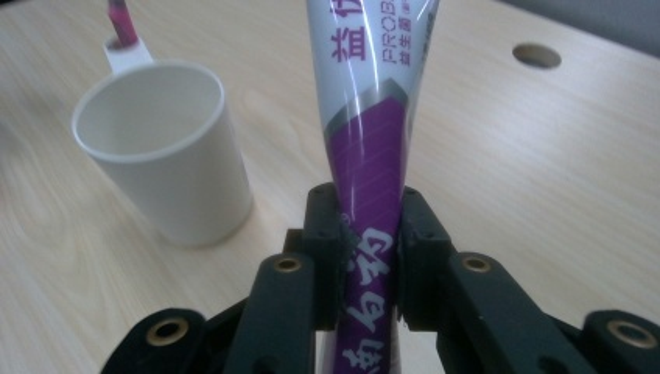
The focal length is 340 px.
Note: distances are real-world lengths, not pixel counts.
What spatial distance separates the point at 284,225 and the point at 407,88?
7.06 inches

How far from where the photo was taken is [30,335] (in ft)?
0.663

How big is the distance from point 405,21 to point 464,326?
0.222 ft

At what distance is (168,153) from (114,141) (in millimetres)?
64

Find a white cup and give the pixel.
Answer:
(164,147)

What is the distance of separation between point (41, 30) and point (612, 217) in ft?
2.032

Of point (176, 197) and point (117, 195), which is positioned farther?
point (117, 195)

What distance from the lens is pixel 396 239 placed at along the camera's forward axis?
0.266ft

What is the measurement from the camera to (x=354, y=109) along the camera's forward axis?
0.260 feet

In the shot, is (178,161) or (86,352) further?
(86,352)

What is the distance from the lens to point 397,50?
79mm

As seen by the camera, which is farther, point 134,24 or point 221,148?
point 134,24

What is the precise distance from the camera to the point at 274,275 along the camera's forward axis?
0.212ft

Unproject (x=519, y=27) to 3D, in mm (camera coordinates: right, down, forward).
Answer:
(228, -192, 403)

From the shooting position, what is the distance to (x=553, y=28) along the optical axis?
0.402 metres

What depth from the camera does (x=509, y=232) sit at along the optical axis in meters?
0.240

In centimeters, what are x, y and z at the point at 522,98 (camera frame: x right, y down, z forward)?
(18.7, -8.5, 32.6)

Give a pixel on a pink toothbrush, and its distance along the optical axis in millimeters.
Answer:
[120, 21], 196 millimeters

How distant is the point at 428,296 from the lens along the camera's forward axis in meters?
0.075
